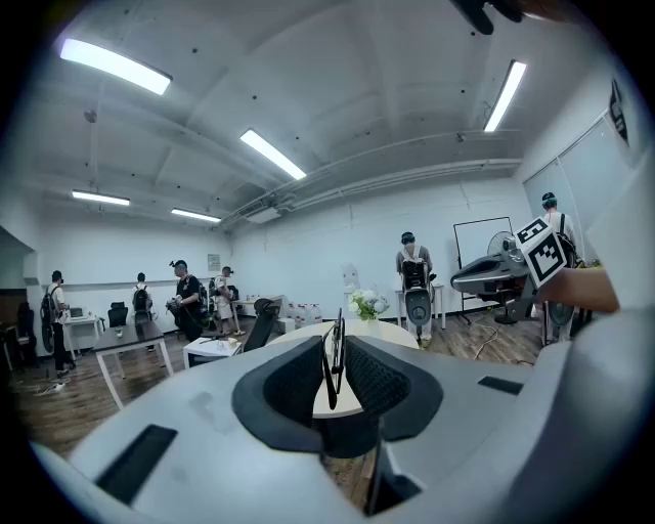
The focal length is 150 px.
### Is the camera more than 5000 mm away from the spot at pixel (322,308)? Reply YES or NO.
NO

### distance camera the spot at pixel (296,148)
258.3 cm

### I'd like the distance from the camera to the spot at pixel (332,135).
240.4 cm

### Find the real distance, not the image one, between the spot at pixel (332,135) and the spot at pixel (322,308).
356.6 cm

